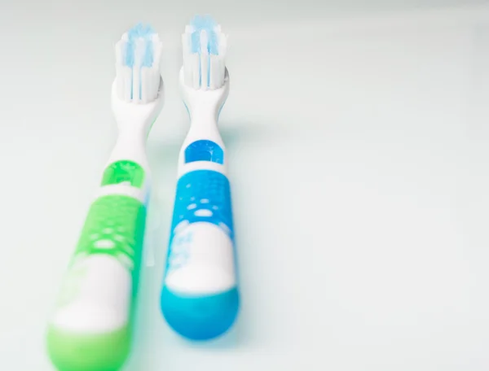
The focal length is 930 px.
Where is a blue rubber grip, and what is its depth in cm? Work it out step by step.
Location: (221, 216)
Endpoints: (198, 339), (203, 170)
Apparent span = √((203 - 198)² + (339 - 170)²) = 169 px
Physical span ≈ 4.1 cm
Depth = focal length × physical span / apparent span = 930 × 4.1 / 169 = 22.6 cm
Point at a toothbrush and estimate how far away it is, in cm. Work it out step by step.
Location: (202, 199)
Endpoints: (200, 338), (204, 16)
Apparent span = √((204 - 200)² + (338 - 16)²) = 322 px
Physical span ≈ 8.2 cm
Depth = focal length × physical span / apparent span = 930 × 8.2 / 322 = 23.7 cm
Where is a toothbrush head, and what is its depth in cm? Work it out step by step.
Location: (138, 78)
Endpoints: (134, 126), (141, 24)
Apparent span = √((141 - 134)² + (126 - 24)²) = 102 px
Physical span ≈ 3.2 cm
Depth = focal length × physical span / apparent span = 930 × 3.2 / 102 = 29.2 cm
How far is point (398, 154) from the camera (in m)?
0.301
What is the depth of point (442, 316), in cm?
23.8
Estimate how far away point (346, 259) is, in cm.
25.6
